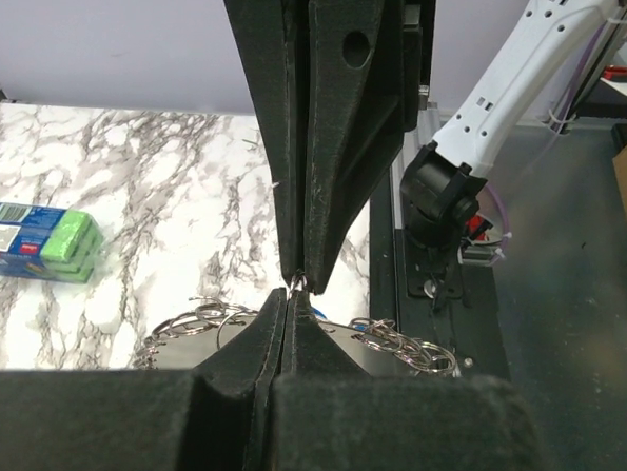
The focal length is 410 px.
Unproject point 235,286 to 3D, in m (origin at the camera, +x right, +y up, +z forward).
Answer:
(-0.101, -0.066, 0.532)

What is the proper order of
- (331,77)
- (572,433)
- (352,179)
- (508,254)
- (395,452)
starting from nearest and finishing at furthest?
(395,452)
(331,77)
(352,179)
(572,433)
(508,254)

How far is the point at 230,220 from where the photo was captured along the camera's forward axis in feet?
1.96

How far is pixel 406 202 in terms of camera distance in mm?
610

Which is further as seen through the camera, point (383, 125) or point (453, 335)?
point (453, 335)

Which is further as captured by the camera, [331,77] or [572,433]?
[572,433]

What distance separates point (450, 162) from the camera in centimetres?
45.7

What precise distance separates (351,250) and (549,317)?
0.26 metres

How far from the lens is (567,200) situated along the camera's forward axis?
0.63 metres

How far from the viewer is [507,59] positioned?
1.363ft

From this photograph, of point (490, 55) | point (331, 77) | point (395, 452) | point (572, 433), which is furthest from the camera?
point (490, 55)

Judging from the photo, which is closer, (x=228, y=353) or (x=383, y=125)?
(x=228, y=353)

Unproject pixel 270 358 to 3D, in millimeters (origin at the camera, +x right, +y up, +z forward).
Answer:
(-9, -26, 85)

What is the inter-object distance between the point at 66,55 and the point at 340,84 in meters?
0.80

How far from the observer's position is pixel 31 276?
0.53 m

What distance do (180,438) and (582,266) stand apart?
2.117ft

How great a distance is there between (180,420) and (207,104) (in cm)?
82.3

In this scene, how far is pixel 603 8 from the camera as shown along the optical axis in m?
0.37

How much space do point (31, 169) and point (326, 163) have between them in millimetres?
701

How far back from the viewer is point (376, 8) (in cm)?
10.9

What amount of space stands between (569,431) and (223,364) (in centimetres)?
48.9

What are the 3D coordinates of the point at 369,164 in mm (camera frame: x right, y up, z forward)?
(21, 26, 156)

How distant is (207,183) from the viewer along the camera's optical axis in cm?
64.1
